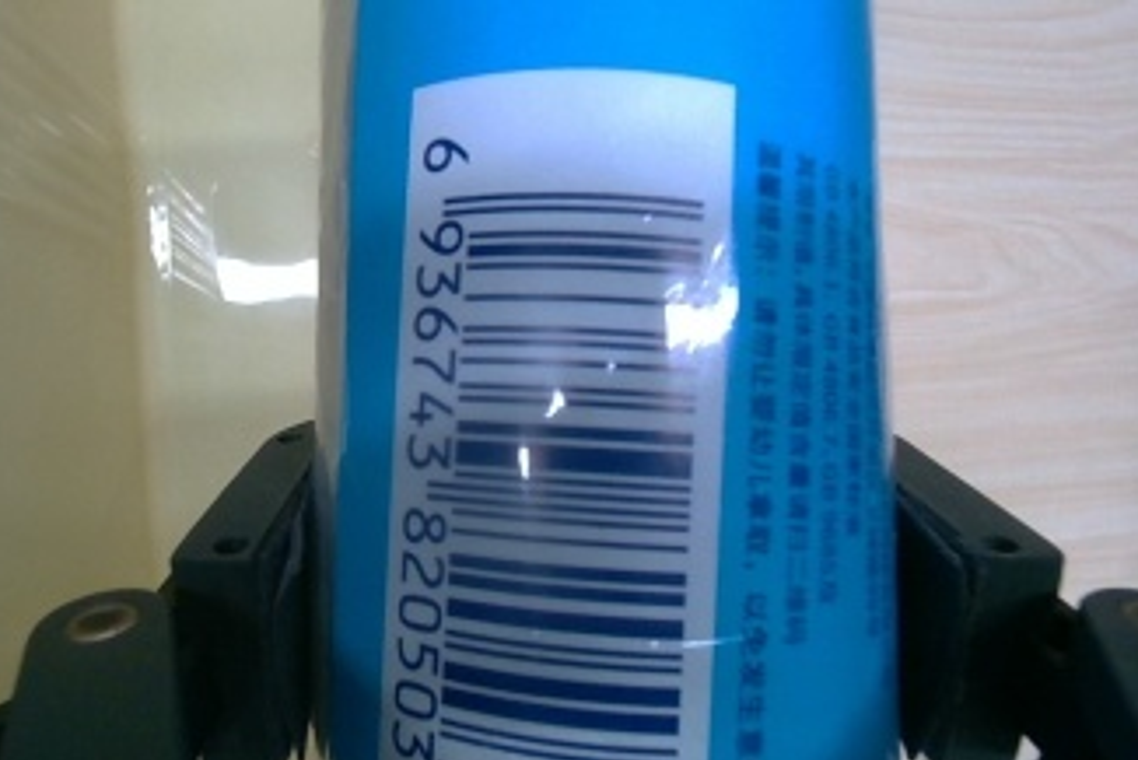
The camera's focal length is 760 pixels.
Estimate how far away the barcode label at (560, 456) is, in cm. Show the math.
True size ≈ 2.7 cm
Opposite edges: (393, 446), (718, 466)
Size in the image = √((718 - 393)² + (466 - 446)²) = 326 px
Distance = focal length · true size / size in the image = 760 · 2.7 / 326 = 6.3 cm
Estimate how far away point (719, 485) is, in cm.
6.0
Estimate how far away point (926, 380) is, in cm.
34.8
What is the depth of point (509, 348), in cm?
6.0
